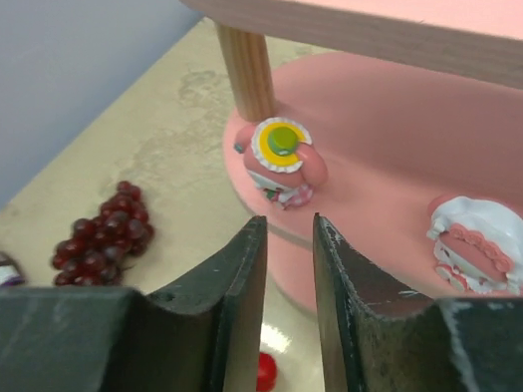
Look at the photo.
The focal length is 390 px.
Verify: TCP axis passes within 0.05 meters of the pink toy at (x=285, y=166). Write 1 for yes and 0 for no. 1
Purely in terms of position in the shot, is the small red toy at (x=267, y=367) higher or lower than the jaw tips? Lower.
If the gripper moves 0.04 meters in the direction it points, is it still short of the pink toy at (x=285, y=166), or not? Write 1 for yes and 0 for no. 1
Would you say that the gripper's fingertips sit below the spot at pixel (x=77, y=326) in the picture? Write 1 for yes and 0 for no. 0.
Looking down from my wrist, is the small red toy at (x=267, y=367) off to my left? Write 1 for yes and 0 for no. 1
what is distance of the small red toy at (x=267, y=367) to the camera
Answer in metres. 0.33 meters.
